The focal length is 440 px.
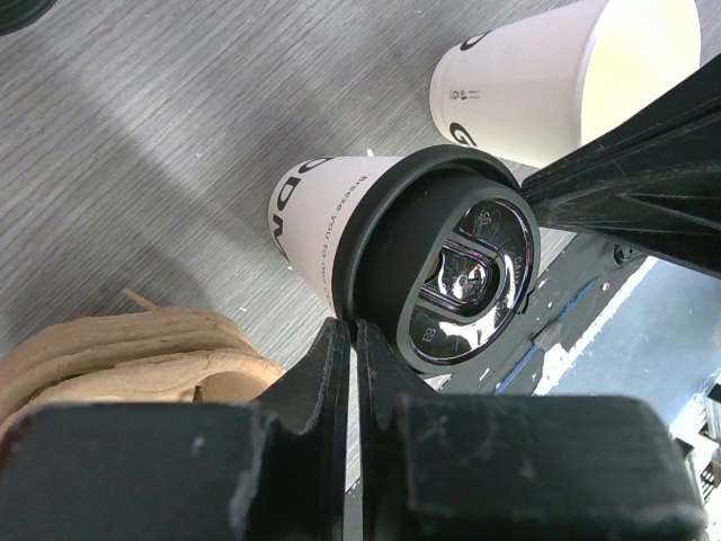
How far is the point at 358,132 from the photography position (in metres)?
0.249

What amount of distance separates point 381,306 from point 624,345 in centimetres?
46.6

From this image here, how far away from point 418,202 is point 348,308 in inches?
1.59

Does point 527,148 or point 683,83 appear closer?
point 683,83

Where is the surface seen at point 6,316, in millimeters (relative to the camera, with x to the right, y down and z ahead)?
(-154, 19, 190)

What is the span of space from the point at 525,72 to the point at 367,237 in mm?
119

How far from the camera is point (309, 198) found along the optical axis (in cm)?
18.5

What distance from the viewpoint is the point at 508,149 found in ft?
0.736

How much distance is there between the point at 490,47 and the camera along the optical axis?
8.68 inches

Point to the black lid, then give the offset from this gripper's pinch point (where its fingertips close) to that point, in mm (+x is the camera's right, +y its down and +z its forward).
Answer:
(451, 265), offset (34, -21, 1)

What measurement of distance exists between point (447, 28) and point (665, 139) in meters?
0.171

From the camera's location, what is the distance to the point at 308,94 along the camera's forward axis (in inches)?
8.95

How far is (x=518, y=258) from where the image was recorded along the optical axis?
163mm

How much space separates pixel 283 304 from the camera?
25.9 centimetres

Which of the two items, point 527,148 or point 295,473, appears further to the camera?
point 527,148

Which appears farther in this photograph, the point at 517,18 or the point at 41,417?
the point at 517,18

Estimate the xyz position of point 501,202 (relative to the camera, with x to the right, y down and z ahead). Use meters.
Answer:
(0.047, -0.024, 0.148)

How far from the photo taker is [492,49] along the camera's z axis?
21.8 cm
